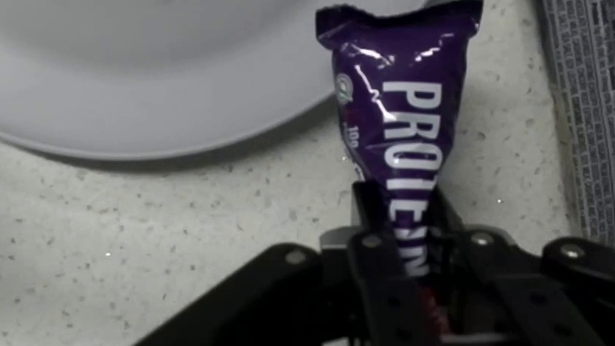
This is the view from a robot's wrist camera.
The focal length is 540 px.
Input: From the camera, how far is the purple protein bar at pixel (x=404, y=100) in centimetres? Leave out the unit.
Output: 14.5
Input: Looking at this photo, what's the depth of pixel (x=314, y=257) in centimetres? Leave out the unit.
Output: 12.2
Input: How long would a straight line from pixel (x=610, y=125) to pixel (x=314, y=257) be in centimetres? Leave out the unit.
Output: 13.3
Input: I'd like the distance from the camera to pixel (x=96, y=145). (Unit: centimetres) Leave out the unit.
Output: 19.6
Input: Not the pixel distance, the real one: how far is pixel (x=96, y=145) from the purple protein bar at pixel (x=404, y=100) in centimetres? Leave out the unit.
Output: 11.5
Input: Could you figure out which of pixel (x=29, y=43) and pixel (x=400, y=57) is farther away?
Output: pixel (x=29, y=43)
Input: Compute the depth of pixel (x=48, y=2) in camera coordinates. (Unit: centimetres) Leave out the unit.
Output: 19.6
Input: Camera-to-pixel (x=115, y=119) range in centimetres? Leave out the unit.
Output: 19.6
